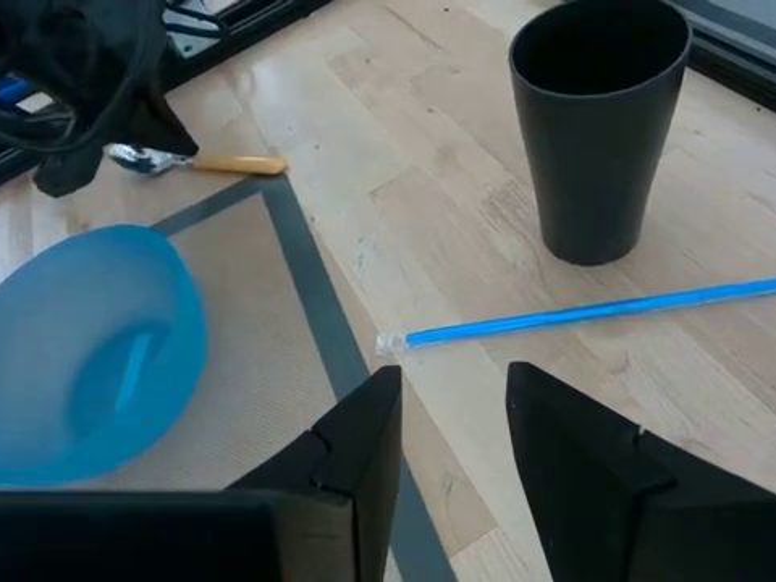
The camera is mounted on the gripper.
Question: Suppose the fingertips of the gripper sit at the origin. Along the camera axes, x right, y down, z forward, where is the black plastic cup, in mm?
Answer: (90, -142, 155)

